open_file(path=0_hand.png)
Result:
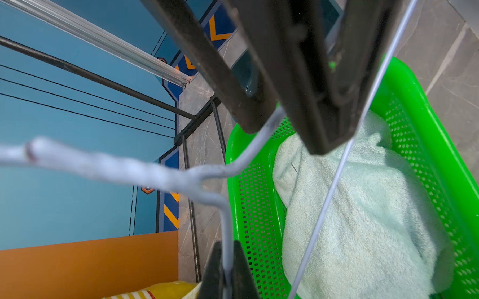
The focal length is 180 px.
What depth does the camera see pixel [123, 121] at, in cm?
~58.1 cm.

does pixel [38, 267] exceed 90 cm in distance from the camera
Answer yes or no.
No.

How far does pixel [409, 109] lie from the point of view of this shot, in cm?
~18.1 cm.

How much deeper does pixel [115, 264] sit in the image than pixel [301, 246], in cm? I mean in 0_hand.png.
~16.2 cm.

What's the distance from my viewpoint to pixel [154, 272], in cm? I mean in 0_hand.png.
~50.5 cm.

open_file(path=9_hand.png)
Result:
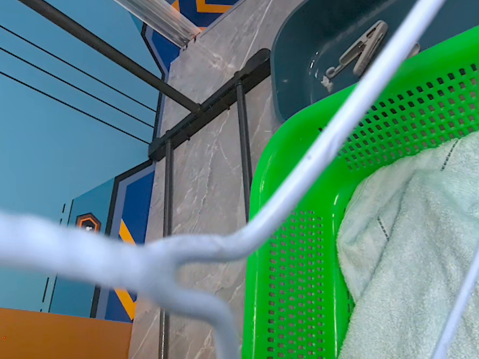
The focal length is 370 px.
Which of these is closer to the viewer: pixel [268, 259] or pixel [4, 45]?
Pixel [268, 259].

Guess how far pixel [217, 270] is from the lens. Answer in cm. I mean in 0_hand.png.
~7.2 cm.

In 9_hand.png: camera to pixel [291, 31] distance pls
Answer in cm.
~47.6 cm.

